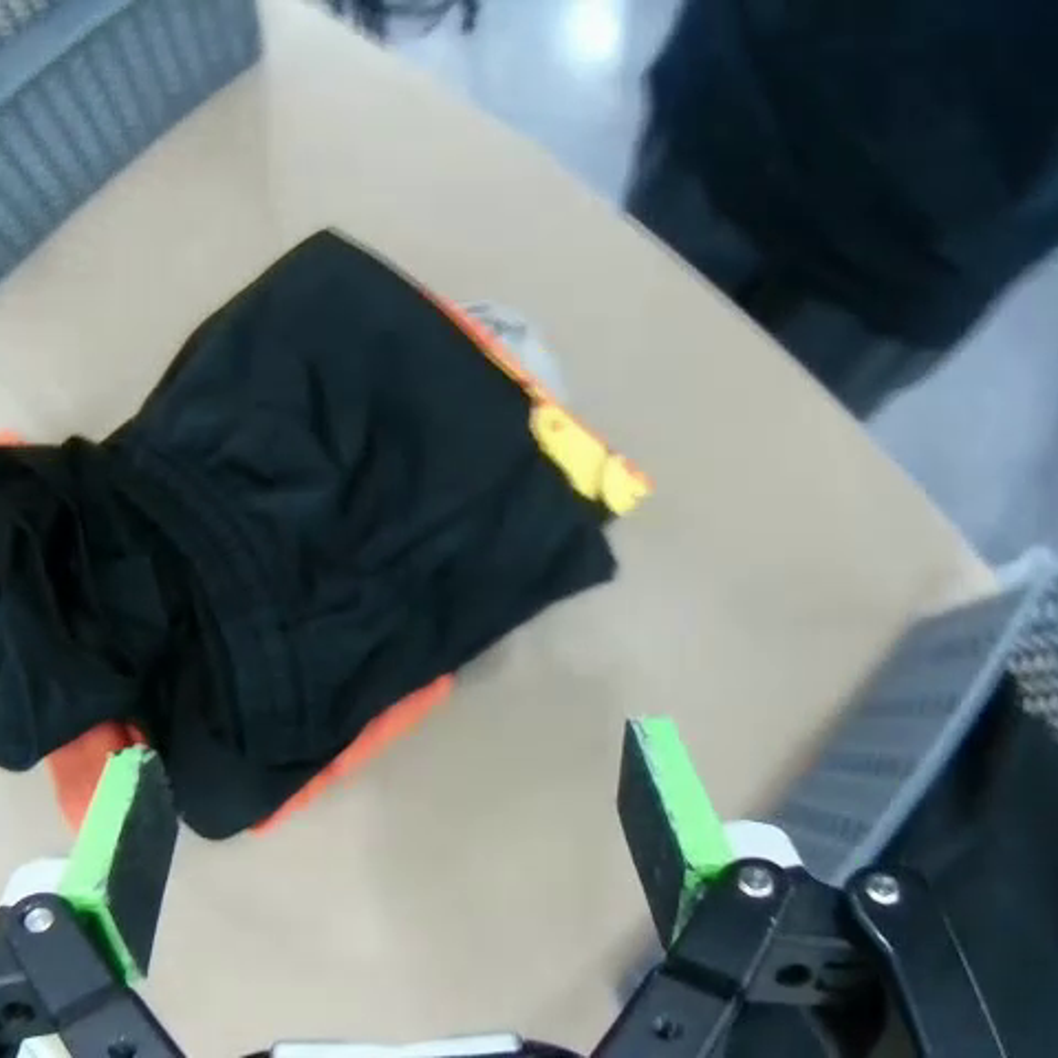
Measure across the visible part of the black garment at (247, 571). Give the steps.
Actual size ≈ 16.8 cm
Edge pixels: (142, 411), (355, 735)
Size in the image = sqrt((355 - 142)^2 + (735 - 411)^2) = 388 px
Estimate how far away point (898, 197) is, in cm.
41.6
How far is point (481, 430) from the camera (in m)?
0.310
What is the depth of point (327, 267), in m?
0.343
